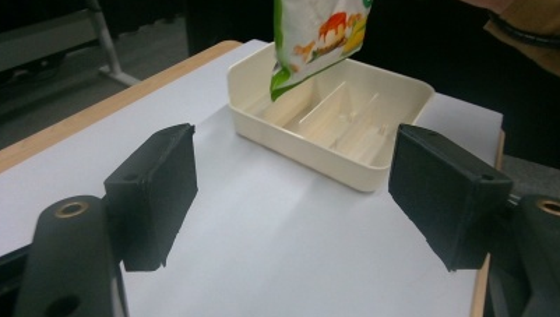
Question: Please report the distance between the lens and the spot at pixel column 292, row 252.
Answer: About 30 centimeters from the camera.

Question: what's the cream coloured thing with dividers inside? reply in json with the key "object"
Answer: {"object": "divided tray"}

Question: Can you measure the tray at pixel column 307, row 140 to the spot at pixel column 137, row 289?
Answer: Roughly 22 centimeters in a straight line.

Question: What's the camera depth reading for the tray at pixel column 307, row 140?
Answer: Roughly 34 centimeters.

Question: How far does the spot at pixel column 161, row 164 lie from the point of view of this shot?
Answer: About 8 centimeters from the camera.

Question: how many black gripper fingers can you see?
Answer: two

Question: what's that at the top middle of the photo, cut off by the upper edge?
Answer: a green and white food packet

